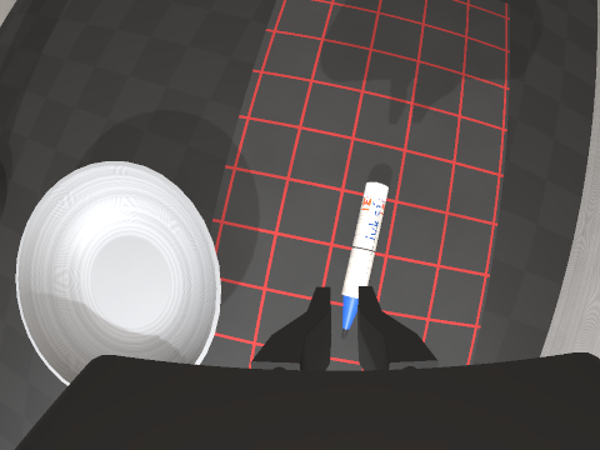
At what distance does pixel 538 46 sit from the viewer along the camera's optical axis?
30.0 centimetres

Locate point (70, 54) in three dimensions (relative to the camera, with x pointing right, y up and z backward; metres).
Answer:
(-0.227, 0.163, -0.308)

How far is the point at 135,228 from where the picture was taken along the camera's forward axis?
28.3cm

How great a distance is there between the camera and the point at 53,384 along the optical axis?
277mm

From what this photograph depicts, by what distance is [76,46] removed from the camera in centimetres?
30.9

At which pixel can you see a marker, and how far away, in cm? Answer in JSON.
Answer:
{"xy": [363, 249], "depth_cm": 26.6}

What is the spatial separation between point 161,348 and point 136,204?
0.355ft

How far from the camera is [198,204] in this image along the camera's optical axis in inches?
11.42

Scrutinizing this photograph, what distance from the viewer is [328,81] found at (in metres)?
0.297

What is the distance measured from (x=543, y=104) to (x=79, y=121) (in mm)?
419

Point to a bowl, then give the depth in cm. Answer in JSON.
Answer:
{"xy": [116, 270], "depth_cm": 28.1}

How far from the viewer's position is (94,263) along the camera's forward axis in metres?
0.282

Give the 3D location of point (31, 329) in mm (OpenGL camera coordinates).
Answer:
(-206, -78, -240)

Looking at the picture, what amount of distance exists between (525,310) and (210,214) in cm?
26.5

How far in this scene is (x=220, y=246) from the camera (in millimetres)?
285

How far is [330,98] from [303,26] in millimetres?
73

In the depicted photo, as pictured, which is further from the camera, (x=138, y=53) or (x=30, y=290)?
(x=138, y=53)

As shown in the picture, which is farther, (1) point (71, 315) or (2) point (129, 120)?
(2) point (129, 120)
